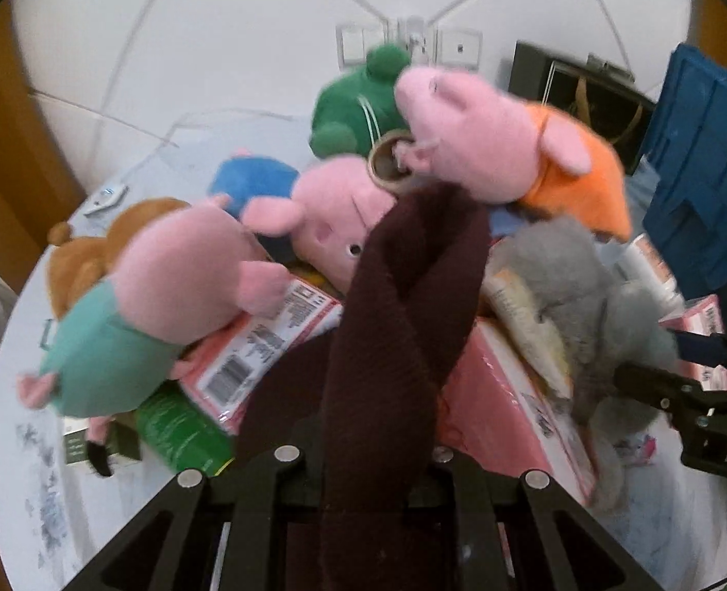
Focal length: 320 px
- range to the maroon scarf at 388,325: 0.086 m.
- the spot at 247,192 or the spot at 296,66 farther away: The spot at 296,66.
- line length the maroon scarf at 388,325 to the spot at 296,66: 0.546 m.
- the spot at 196,114 behind the spot at 259,279 (depth): 0.288 m.
- the spot at 247,192 / the spot at 196,114 distance: 0.414 m.
- the spot at 359,56 depth estimate: 0.427 m.
- depth reading for the spot at 336,509: 0.062 m.
